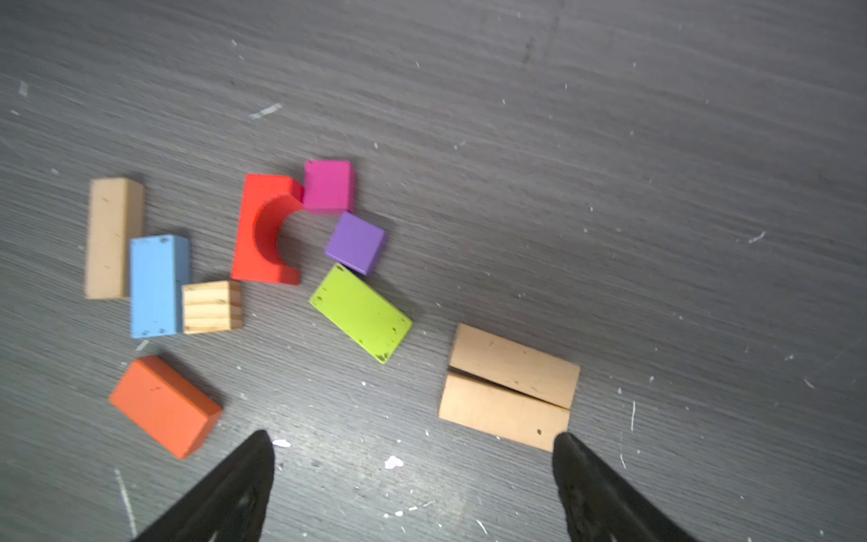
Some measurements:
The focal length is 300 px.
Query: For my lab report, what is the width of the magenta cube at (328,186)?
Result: 32 mm
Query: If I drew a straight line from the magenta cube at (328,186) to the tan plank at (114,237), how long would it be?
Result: Best guess: 145 mm.
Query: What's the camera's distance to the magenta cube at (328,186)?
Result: The magenta cube at (328,186) sits about 195 mm away.
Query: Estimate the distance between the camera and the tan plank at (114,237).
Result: Around 199 mm.
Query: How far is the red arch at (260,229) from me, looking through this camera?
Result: The red arch at (260,229) sits about 187 mm away.
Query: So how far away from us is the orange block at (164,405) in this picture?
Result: That's 186 mm.
